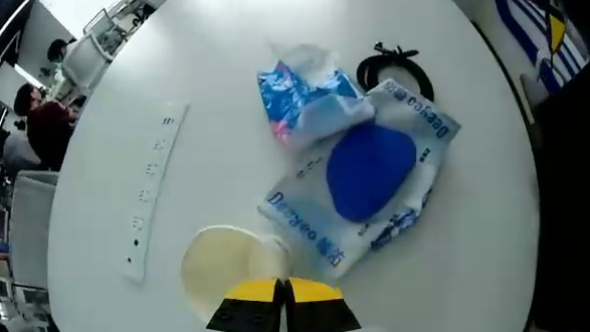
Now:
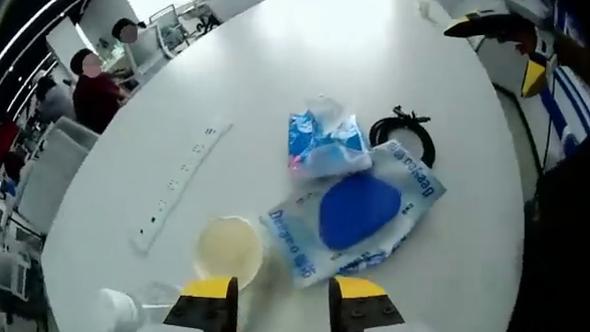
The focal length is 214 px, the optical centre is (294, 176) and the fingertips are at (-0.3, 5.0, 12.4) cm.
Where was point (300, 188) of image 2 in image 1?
[296, 159]
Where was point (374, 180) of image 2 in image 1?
[380, 129]
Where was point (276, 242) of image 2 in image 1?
[289, 233]
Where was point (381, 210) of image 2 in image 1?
[398, 163]
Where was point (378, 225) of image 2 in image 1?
[399, 181]
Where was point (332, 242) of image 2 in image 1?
[354, 214]
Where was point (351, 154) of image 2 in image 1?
[350, 103]
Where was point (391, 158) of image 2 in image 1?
[392, 100]
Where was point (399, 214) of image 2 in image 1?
[418, 163]
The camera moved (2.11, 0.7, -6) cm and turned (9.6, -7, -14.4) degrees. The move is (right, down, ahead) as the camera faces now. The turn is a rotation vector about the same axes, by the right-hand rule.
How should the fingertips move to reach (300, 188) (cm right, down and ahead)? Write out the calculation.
In image 1: (296, 159)
Lens distortion: small
Corrected for the turn = (296, 159) rotated by (-9.6, 7, 14.4) degrees = (322, 199)
Disparity in x = 322 − 300 = 22 px
Pixels from centre = 322 − 294 = 28 px
Depth = (focal length × move right − pixels from centre × move ahead) / disparity = (214 × 2.11 − 28 × (-6)) / 22 = (451.54 − (-168)) / 22 = 619.54 / 22 = 28.2 cm
Right of the camera = (x − centre x) × depth / focal length = (300 − 294) × 28.2 / 214 = 0.8 cm
Down from the camera = (y − centre y) × depth / focal length = (188 − 176) × 28.2 / 214 = 1.6 cm
From the fingertips = (right, down, depth) − fingertips = (0.8, 1.6, 28.2) − (-0.3, 5.0, 12.4) = (1.1, -3.4, 15.8) cm
Between the fingers? no
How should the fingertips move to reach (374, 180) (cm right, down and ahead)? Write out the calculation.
In image 1: (380, 129)
Lens distortion: too large to triangulate
Estimated depth ≈ 26.6 cm
Right of the camera ≈ 10.4 cm
Down from the camera ≈ 0.5 cm
From the fingertips = (right, down, depth) − fingertips = (10.4, 0.5, 26.6) − (-0.3, 5.0, 12.4) = (10.7, -4.5, 14.2) cm
Between the fingers? no
